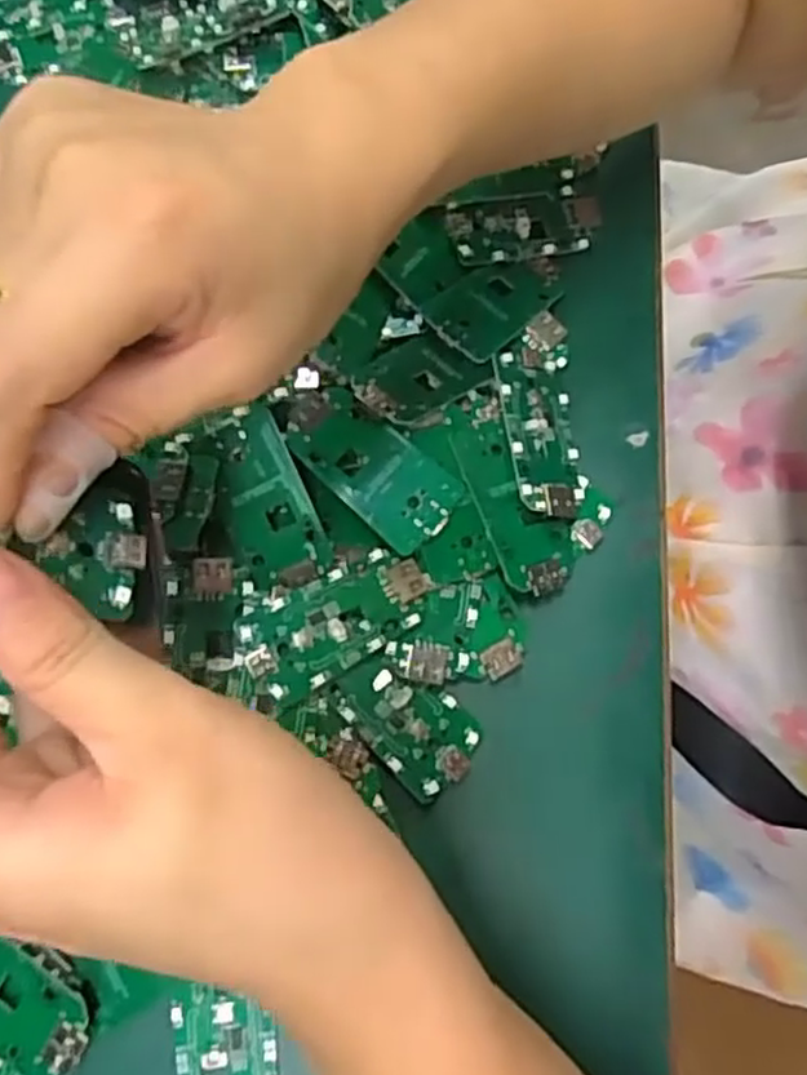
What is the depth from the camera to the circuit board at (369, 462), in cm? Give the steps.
Edge pixels: (296, 395), (441, 532)
True size across the line of sight ≈ 6.9 cm
Apparent size = √((441 − 296)² + (532 − 395)²) = 199 px
Focal length ≈ 870 px
Depth = focal length × true size / apparent size = 870 × 6.9 / 199 = 30.2 cm
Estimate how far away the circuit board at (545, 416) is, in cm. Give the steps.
Edge pixels: (543, 309), (568, 523)
True size across the line of sight ≈ 7.9 cm
Apparent size = √((568 − 543)² + (523 − 309)²) = 215 px
Depth = focal length × true size / apparent size = 870 × 7.9 / 215 = 32.0 cm
